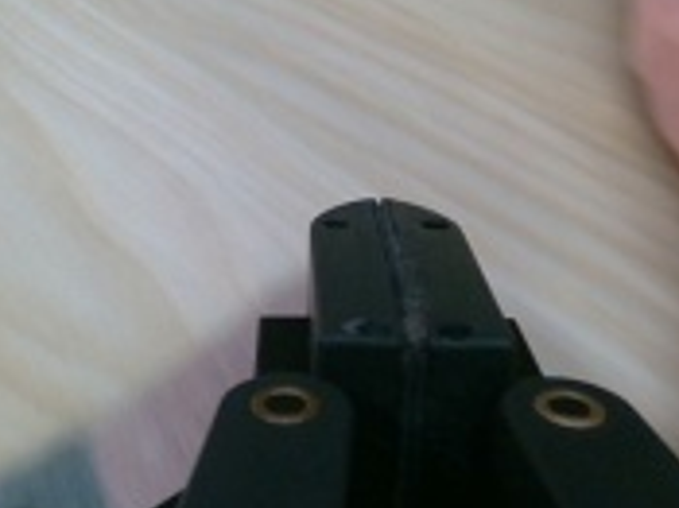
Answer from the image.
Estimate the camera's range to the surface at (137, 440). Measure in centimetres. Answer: Roughly 13.8 cm from the viewpoint.
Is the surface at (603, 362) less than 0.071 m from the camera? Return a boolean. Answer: False
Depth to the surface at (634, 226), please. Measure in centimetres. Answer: Approximately 16.1 cm.
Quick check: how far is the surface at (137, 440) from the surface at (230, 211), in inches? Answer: My estimate is 1.7 in.
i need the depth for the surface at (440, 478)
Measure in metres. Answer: I'd estimate 0.080 m.
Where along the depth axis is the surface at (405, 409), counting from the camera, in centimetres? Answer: That's 7.9 cm.
